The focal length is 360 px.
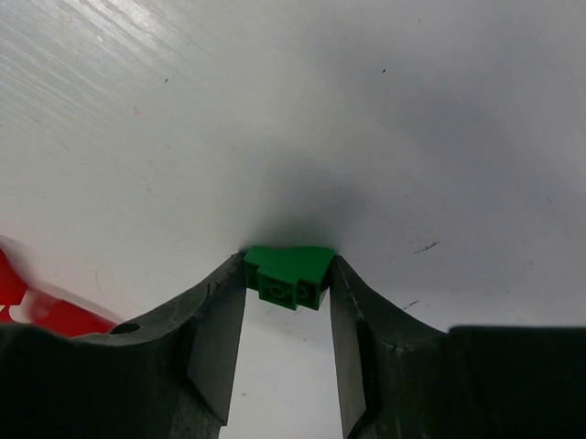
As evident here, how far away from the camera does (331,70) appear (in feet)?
0.339

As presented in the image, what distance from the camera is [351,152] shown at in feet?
0.391

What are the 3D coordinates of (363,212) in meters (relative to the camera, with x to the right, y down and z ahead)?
(0.024, -0.002, 0.134)

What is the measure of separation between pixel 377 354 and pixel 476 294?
127 mm

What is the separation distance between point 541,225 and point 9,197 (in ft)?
0.661

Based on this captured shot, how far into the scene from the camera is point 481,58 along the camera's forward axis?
0.100 metres

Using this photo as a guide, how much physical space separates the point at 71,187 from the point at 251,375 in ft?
0.462

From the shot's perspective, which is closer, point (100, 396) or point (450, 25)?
point (100, 396)

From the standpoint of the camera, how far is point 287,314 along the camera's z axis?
0.566 feet

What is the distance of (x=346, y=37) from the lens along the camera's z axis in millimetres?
98

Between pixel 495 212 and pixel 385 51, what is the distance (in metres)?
0.074

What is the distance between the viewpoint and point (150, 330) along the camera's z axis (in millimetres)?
71

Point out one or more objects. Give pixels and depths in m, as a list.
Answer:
- green brick [287,272]: 0.133 m

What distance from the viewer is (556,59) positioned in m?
0.100

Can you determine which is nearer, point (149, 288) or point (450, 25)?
point (450, 25)

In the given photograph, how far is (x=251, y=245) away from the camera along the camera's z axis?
0.145 meters

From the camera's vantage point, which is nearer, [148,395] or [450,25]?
[148,395]

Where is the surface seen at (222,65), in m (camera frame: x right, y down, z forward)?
(-0.023, -0.044, 0.103)
